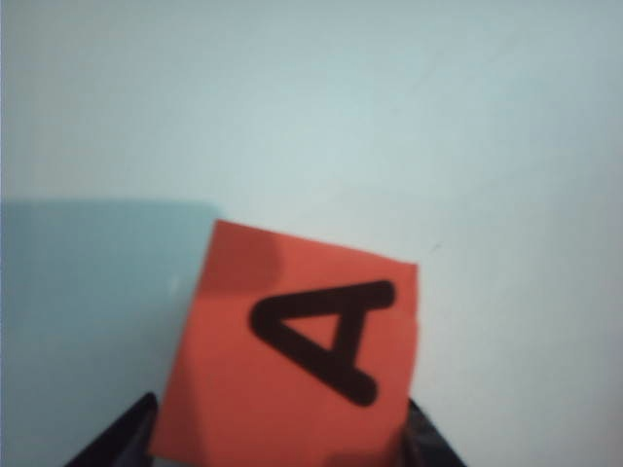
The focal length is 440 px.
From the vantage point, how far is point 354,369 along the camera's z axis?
0.300ft

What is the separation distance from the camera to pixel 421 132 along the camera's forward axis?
0.154m

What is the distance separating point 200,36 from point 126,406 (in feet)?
0.408

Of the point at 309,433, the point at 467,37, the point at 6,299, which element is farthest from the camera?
the point at 467,37

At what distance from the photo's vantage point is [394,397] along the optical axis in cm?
9.1

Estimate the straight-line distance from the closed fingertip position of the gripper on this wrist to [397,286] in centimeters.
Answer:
3.7

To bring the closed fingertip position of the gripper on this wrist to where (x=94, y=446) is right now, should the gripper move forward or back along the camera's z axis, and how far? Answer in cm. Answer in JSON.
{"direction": "back", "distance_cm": 1.7}

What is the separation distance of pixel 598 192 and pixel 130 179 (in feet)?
0.523

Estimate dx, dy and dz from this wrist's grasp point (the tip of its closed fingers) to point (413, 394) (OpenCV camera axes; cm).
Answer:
(3.9, 1.3, 4.6)

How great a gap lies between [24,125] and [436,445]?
0.155 meters

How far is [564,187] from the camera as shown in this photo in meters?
0.154

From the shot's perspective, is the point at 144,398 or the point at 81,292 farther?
the point at 81,292

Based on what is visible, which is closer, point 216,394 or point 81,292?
point 216,394

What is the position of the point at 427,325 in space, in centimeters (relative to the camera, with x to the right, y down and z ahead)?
(3.5, 3.0, 14.5)

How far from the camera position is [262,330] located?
0.300 ft

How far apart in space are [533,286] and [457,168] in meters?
0.047

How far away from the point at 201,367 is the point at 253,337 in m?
0.012

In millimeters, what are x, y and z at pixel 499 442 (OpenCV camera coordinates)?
(57, 65, 140)

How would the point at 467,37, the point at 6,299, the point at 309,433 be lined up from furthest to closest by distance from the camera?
the point at 467,37, the point at 6,299, the point at 309,433

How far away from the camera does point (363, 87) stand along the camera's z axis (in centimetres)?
15.6

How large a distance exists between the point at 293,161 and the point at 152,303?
6.5 centimetres

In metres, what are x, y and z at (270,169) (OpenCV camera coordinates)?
(-0.017, -0.022, 0.149)

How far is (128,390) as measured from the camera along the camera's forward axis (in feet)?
0.448

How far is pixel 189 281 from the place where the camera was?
142 mm

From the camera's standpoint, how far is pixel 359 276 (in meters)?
0.095

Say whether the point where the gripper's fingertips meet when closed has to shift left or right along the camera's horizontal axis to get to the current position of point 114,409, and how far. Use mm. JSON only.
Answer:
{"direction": "left", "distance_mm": 53}
